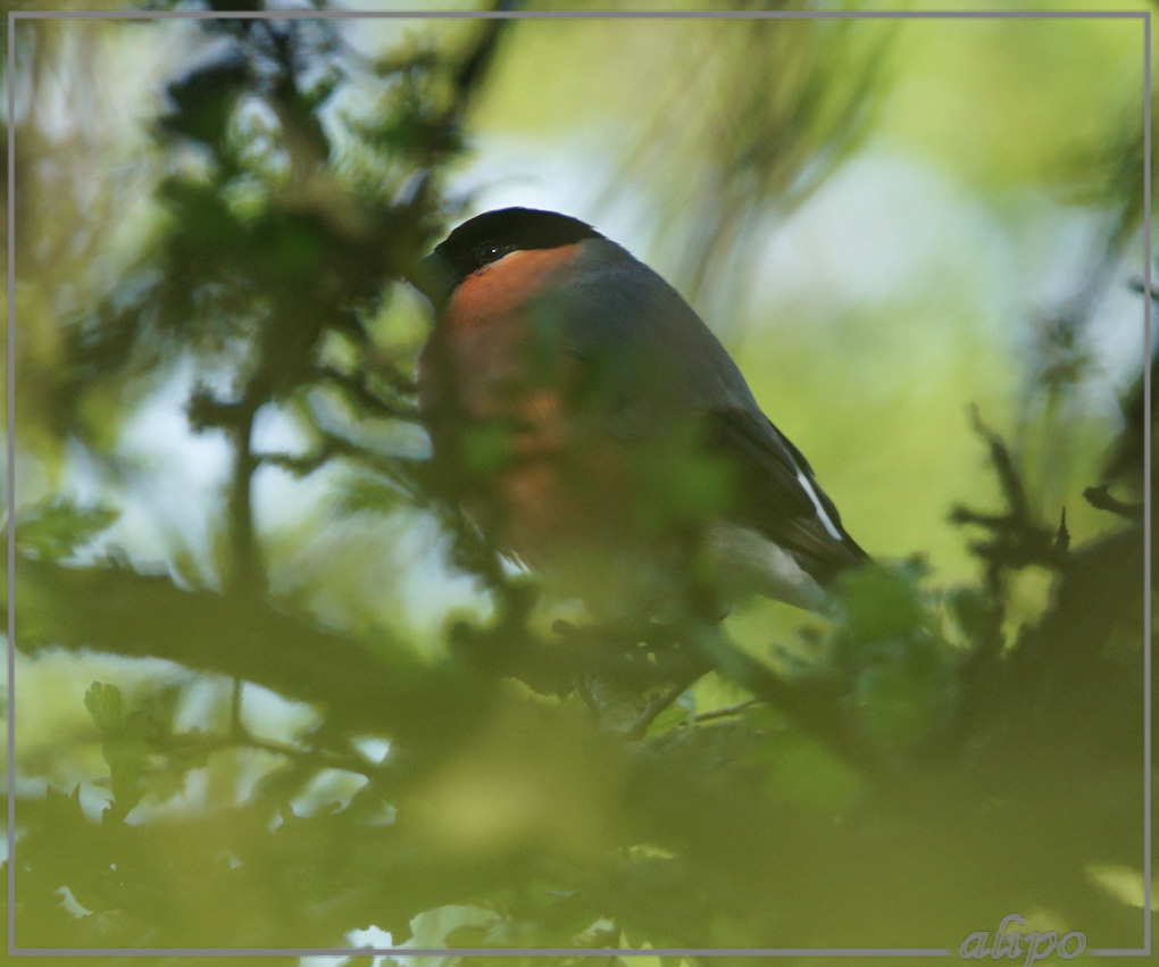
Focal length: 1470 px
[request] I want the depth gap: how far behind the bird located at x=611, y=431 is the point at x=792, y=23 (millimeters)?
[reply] ~130mm
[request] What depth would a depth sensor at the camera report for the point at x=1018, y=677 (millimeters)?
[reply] ~299mm
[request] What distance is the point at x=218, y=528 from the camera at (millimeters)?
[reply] ~308mm
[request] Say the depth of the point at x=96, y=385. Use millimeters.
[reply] ~330mm
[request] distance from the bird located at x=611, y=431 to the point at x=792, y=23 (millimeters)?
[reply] ~185mm
